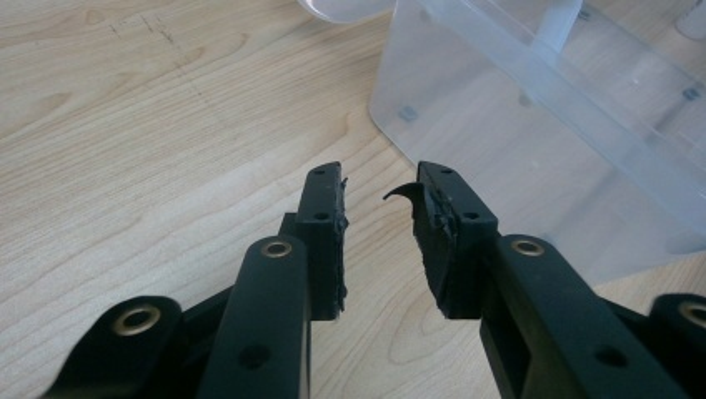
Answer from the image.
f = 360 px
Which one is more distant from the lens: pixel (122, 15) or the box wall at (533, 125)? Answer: Pixel (122, 15) sits farther back.
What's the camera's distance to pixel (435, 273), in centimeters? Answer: Looks like 9.2 centimeters.
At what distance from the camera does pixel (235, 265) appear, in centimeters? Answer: Depth: 17.8 centimeters.
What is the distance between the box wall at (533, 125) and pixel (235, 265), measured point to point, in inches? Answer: Around 5.9 inches, point to point.
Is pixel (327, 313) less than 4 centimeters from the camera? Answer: no
